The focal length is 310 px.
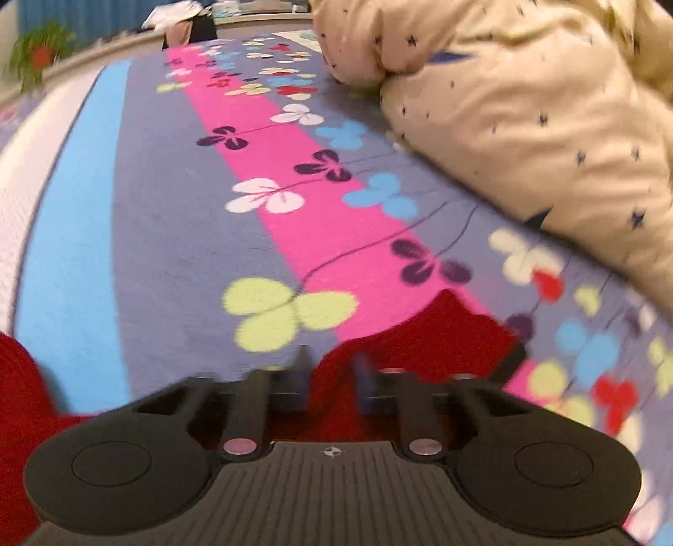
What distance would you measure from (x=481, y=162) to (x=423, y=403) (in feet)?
0.871

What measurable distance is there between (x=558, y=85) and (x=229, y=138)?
1.144ft

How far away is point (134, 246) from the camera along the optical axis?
201 millimetres

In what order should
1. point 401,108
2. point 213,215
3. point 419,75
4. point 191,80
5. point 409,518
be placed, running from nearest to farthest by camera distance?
1. point 409,518
2. point 213,215
3. point 419,75
4. point 401,108
5. point 191,80

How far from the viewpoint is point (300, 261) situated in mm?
212

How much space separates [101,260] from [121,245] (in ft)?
0.067

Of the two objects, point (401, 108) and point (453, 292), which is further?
point (401, 108)

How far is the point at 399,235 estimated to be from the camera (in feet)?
0.803

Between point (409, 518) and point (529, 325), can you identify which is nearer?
point (409, 518)

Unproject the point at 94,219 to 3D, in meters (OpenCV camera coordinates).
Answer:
(-0.208, -0.055, 0.215)

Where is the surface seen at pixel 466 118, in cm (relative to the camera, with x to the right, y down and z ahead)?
(12.5, -15.3, 24.8)

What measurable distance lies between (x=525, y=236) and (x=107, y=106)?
2.243 ft

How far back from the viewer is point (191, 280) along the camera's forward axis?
18.9cm

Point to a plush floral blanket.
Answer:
[176,234]

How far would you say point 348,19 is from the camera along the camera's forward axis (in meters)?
0.264

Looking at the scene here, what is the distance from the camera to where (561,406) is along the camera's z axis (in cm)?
15.7

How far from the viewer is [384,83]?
0.351m

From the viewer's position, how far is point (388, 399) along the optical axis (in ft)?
0.298
